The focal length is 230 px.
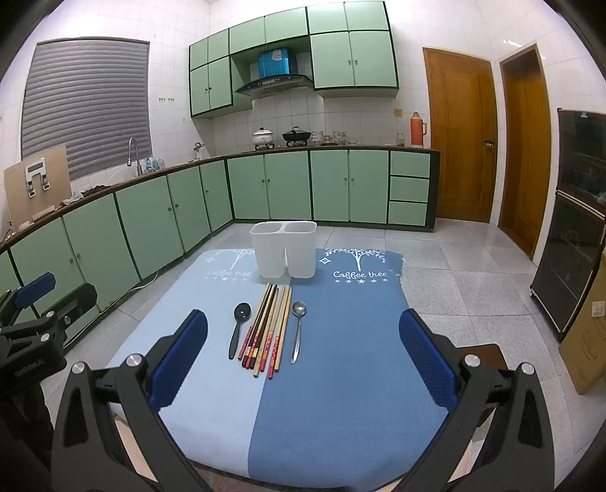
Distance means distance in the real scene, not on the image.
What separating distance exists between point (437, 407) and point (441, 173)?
8.503 ft

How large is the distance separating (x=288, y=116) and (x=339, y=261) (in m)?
2.384

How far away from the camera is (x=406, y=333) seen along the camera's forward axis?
9.8cm

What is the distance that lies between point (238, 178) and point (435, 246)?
6.715 feet

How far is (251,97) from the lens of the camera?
2329mm

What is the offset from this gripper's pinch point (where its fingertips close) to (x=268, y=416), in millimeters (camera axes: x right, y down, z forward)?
(-49, 191, 121)

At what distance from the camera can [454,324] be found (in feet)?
3.149

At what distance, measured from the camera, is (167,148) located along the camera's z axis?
2.052 metres

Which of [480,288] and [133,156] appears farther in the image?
[133,156]

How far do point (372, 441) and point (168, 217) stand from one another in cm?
189.8

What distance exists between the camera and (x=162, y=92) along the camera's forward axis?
175.9 centimetres

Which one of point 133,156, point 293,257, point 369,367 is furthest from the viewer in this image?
point 133,156

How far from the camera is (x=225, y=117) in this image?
2.599 metres

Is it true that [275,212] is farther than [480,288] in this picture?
Yes

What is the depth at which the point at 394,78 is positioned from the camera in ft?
5.087

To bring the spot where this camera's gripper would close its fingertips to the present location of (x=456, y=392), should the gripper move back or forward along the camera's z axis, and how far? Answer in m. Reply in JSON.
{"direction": "back", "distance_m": 0.074}

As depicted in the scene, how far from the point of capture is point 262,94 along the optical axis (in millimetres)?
2269

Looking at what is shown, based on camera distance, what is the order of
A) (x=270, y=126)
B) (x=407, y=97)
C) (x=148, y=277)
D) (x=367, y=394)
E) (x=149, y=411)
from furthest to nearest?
(x=270, y=126)
(x=407, y=97)
(x=148, y=277)
(x=367, y=394)
(x=149, y=411)

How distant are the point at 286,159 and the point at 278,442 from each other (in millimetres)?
2197

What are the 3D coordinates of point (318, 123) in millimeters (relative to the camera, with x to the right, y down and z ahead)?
(168, -1400, 2345)

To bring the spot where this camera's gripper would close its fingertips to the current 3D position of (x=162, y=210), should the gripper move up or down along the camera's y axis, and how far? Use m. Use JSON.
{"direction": "up", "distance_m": 0.328}

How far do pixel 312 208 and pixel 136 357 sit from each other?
2.251m

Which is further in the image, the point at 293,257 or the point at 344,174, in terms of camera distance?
the point at 344,174

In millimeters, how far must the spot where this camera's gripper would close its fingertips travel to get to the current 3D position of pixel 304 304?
344

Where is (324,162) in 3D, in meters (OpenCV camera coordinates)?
(0.189, -0.776, 2.027)

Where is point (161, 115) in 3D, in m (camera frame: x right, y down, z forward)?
(-1.539, -1.421, 1.855)

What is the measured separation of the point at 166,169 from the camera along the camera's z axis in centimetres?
155.6
